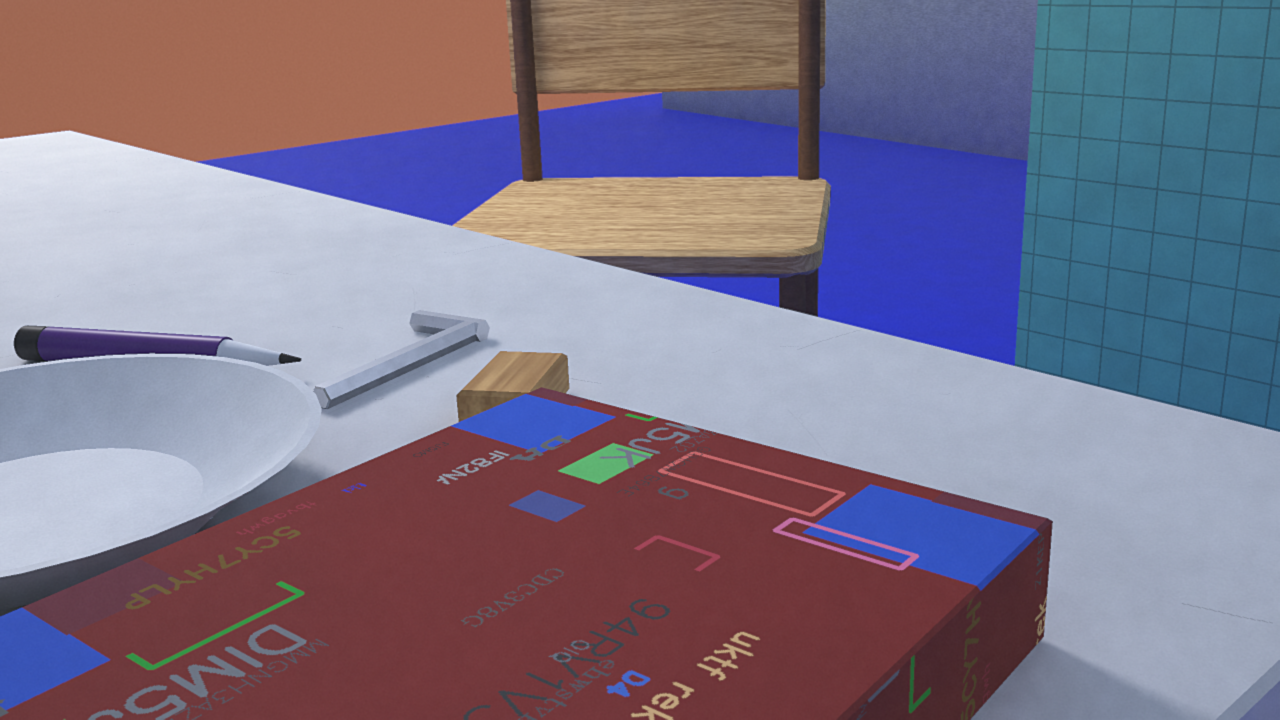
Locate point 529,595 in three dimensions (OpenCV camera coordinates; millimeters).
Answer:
(-20, 43, 226)

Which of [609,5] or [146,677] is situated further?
[609,5]

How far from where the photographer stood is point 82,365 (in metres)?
0.39

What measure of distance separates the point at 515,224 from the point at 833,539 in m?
1.23

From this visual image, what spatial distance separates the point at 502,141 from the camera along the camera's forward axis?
508.3cm

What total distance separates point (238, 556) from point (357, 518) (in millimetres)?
25

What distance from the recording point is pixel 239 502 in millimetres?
336

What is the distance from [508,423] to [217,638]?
10.5 centimetres

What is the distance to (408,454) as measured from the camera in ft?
0.95

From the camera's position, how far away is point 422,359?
0.44m

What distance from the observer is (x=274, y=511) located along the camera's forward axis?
0.26 metres

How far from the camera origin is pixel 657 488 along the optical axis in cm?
26.7

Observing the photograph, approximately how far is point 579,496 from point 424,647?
2.47 inches

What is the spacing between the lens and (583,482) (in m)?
0.27

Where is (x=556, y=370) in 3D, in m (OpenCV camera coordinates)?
(-0.027, 0.003, 0.391)

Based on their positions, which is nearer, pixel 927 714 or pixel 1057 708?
pixel 927 714

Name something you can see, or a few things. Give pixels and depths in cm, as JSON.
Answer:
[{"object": "hex key", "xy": [407, 357], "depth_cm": 43.0}]
